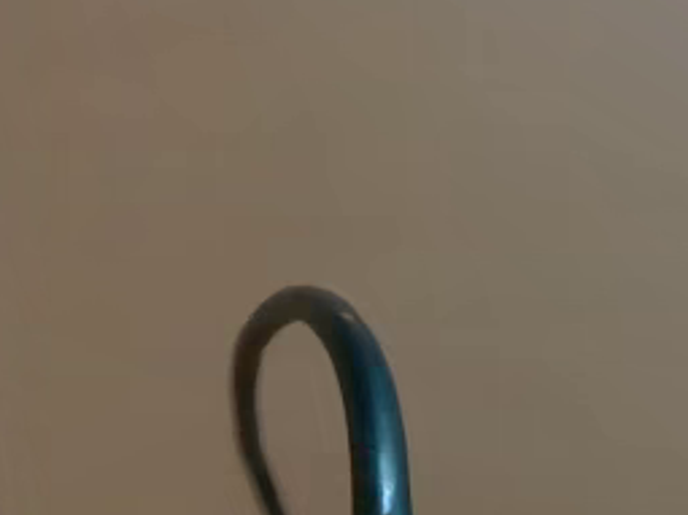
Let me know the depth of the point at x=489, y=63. 47.5 cm
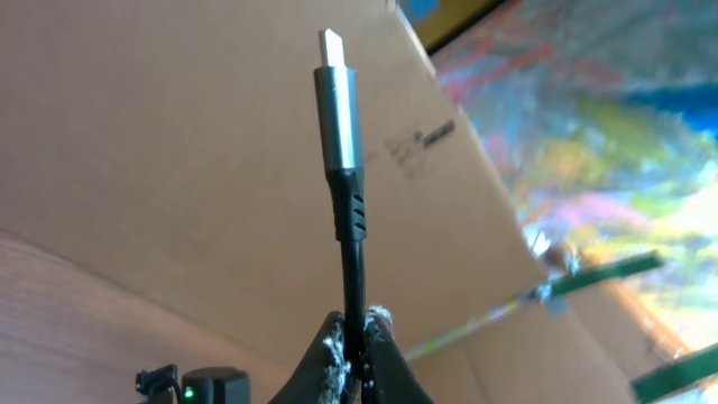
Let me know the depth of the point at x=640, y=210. 101.6 cm
